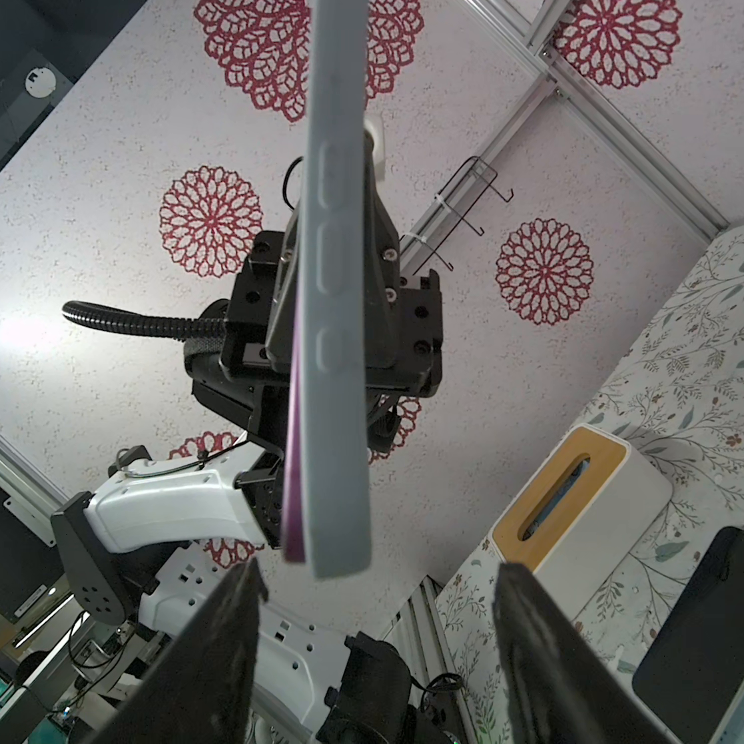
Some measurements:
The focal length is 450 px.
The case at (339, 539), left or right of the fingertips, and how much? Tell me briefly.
Measured sideways from the fingers, the position of the case at (339, 539) is 0.6 cm left.
